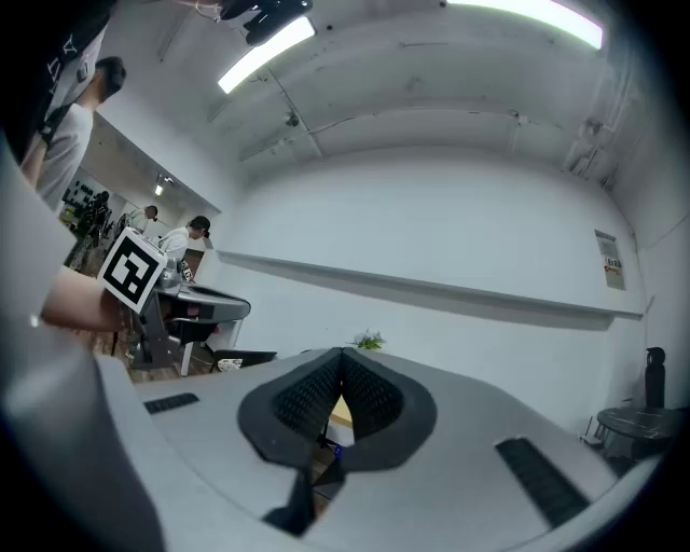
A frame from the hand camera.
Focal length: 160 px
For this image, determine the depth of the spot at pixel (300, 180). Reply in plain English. The depth is 2.09 meters.
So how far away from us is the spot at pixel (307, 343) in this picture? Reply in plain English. That's 1.34 meters.
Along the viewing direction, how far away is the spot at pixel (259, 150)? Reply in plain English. The camera is 2.26 meters from the spot at pixel (259, 150).
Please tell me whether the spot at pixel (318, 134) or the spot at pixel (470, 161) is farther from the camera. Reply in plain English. Farther: the spot at pixel (318, 134)
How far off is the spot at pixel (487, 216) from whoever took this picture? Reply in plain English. Looks like 1.01 meters.
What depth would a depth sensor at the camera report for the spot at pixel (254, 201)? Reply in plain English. Looks like 2.42 meters.
